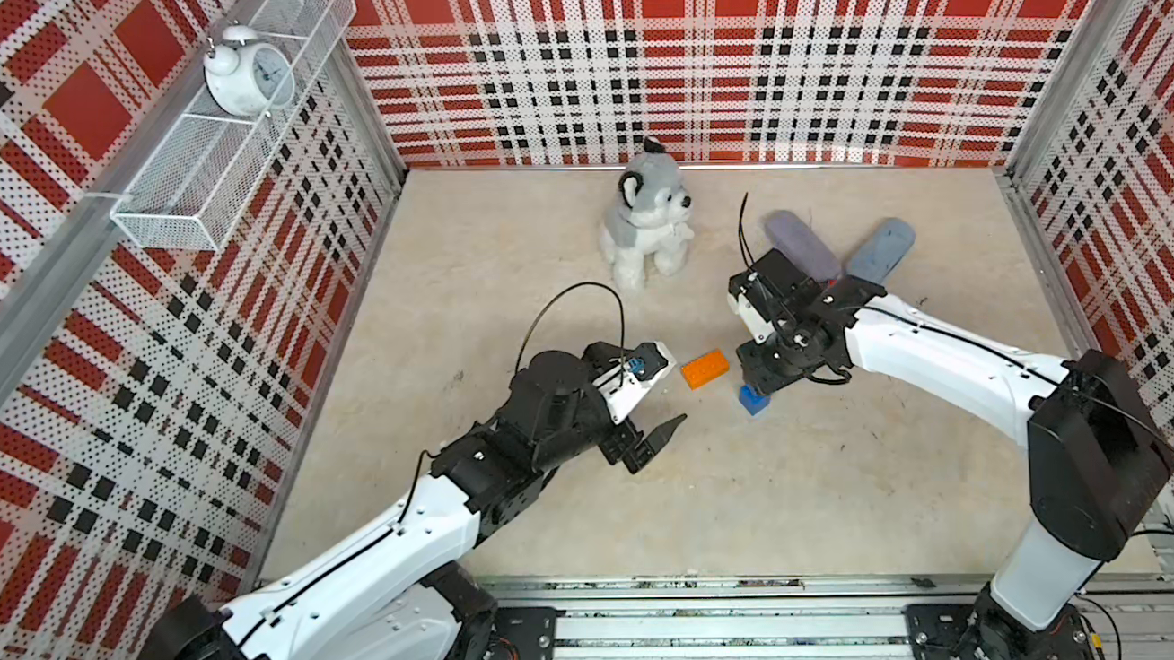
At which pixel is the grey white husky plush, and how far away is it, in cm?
(646, 230), 100.3 cm
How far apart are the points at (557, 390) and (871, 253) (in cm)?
64.3
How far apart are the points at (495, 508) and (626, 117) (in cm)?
78.6
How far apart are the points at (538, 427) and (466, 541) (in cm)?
10.9
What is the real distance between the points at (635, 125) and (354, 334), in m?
0.59
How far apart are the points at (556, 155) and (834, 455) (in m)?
0.74
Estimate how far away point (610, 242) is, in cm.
106.2
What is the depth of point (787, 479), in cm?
87.4
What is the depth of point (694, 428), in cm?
92.0
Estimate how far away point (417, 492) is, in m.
0.55
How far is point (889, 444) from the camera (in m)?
0.90
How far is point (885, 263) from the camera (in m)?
1.06
